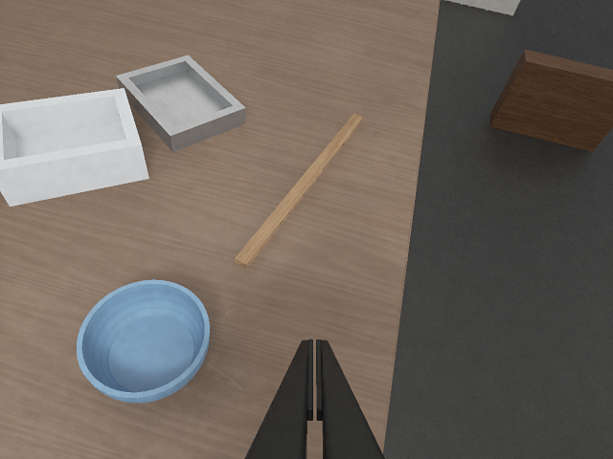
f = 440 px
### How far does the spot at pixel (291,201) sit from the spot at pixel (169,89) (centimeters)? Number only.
15.4

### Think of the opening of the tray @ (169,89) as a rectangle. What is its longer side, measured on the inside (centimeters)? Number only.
7.3

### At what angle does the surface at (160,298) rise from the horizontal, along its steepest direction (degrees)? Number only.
72

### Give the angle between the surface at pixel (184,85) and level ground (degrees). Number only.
0

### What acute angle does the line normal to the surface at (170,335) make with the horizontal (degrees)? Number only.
90

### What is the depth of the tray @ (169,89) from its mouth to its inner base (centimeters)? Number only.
0.9

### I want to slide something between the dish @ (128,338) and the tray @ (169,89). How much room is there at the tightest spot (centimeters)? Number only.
12.7

